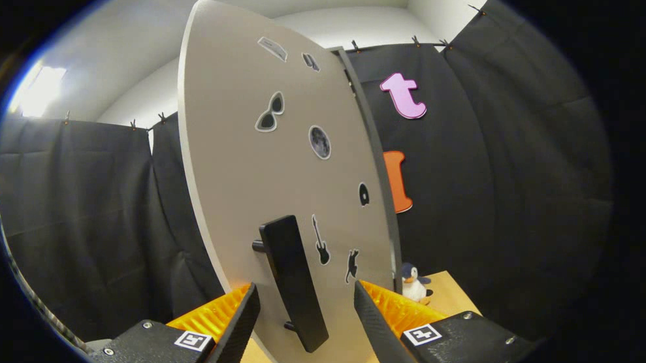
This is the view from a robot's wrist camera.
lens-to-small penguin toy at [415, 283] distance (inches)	24
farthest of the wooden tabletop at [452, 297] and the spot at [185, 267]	spot at [185, 267]
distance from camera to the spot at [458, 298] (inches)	21
